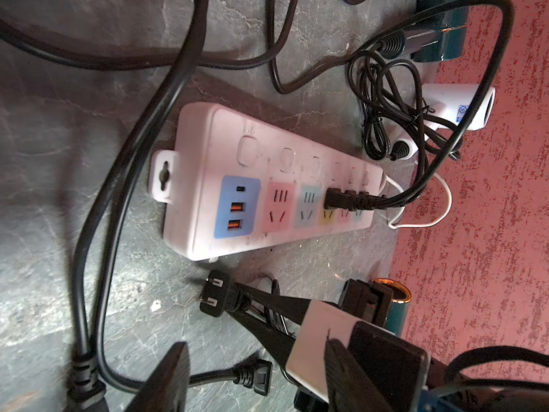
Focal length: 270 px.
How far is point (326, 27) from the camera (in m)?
0.243
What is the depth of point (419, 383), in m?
0.092
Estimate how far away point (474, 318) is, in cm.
62.6
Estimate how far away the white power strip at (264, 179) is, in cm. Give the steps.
Physical span ≈ 7.9 cm
Opposite edges: (237, 252), (284, 130)
Span in pixels = √((284 - 237)² + (252 - 130)²) = 131 px
Distance = focal length × physical span / span in pixels = 270 × 7.9 / 131 = 16.3 cm
